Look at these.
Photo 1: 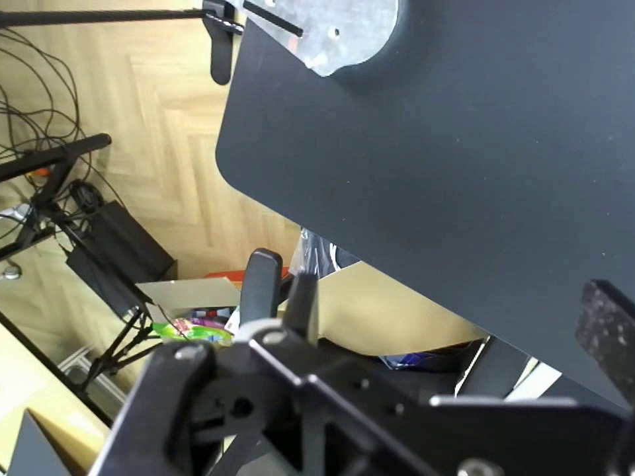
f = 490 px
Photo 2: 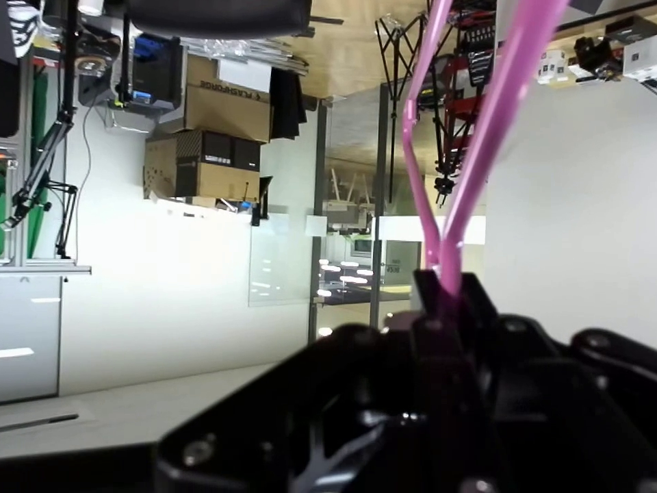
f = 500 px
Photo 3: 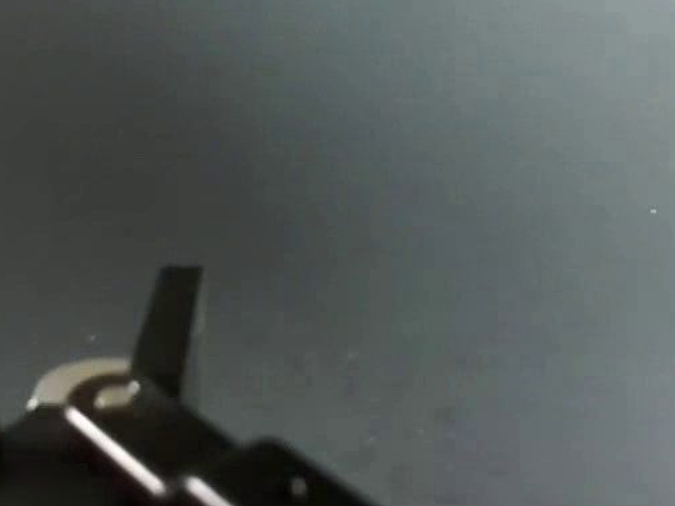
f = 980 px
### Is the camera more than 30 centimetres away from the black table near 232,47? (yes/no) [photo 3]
yes

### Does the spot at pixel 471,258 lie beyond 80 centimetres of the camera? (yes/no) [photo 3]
no

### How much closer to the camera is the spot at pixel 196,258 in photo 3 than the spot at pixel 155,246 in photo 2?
351 centimetres

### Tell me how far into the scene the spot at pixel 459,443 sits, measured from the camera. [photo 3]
59 centimetres

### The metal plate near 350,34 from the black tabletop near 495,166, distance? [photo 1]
26 centimetres

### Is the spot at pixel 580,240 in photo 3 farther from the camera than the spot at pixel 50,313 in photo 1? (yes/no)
no

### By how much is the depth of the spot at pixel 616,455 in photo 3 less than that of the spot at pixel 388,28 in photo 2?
270 centimetres

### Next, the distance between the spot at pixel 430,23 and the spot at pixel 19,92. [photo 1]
216 centimetres

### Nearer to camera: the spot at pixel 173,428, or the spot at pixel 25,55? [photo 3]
the spot at pixel 173,428

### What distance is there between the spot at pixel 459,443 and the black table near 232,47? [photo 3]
27 centimetres

